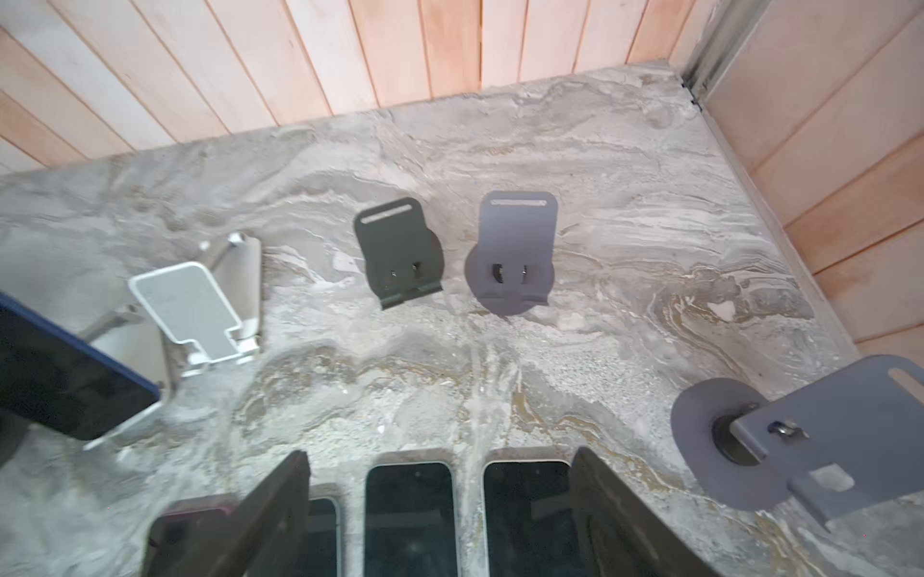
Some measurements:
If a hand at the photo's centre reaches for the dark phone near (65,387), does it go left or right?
left
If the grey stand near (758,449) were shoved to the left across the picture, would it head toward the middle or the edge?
the middle
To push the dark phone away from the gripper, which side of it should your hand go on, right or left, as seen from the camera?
right
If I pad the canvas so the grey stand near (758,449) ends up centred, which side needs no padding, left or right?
left
